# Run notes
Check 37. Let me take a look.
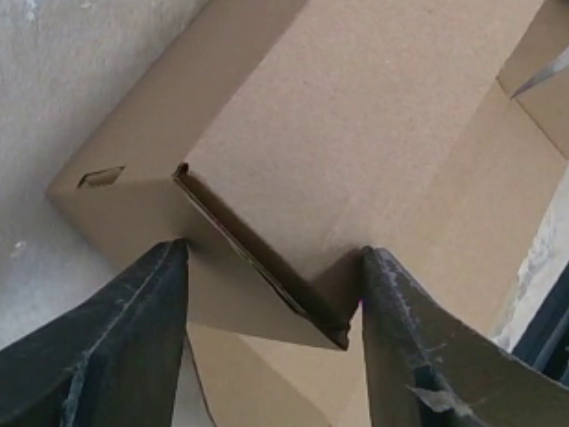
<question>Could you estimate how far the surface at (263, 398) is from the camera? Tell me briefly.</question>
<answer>The depth is 257 mm.</answer>
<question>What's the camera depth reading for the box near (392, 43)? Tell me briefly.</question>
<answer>It's about 153 mm away.</answer>
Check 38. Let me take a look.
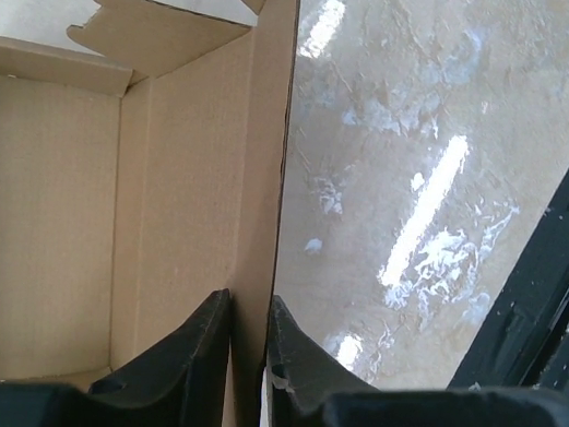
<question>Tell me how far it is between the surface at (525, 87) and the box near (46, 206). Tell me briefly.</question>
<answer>About 279 mm, straight-line.</answer>
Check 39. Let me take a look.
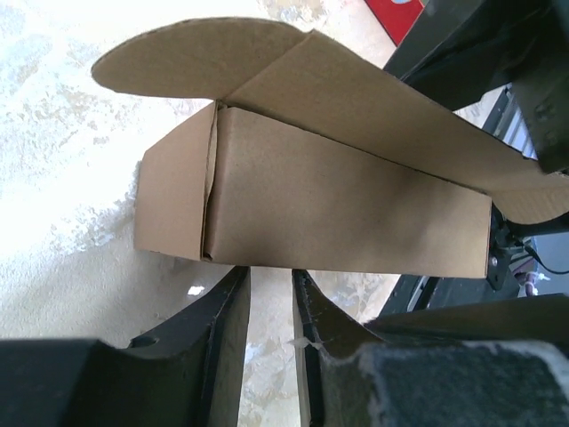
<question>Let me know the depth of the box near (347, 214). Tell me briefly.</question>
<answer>Maybe 134 mm.</answer>
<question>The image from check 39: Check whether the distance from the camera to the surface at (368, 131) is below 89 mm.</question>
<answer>no</answer>
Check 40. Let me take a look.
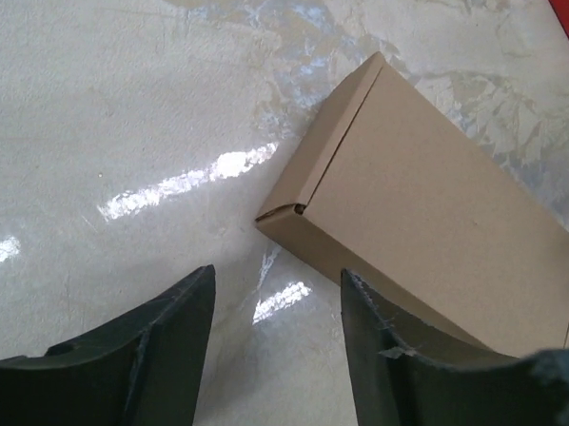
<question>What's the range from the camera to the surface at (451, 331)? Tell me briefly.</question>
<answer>It's 177 mm away.</answer>
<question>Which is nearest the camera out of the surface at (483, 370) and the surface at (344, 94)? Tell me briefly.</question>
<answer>The surface at (483, 370) is closer to the camera.</answer>
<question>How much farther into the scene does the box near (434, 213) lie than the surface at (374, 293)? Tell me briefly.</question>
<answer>About 61 mm further away.</answer>
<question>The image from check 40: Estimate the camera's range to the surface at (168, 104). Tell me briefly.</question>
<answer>That's 183 mm.</answer>
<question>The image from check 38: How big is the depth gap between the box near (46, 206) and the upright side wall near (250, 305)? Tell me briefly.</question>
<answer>113 mm.</answer>
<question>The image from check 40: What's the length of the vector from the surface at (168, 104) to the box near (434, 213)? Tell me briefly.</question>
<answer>Around 140 mm, point to point.</answer>
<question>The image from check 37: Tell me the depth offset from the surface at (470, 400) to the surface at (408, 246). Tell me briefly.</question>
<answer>The surface at (408, 246) sits 225 mm further back.</answer>
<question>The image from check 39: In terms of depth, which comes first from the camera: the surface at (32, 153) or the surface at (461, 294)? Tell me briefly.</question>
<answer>The surface at (32, 153), by the look of it.</answer>
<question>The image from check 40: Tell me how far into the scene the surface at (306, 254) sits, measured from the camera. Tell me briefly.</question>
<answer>Its depth is about 185 mm.</answer>
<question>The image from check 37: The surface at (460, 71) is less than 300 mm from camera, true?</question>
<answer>yes</answer>
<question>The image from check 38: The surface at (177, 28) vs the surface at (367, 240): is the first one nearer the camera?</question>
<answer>yes</answer>
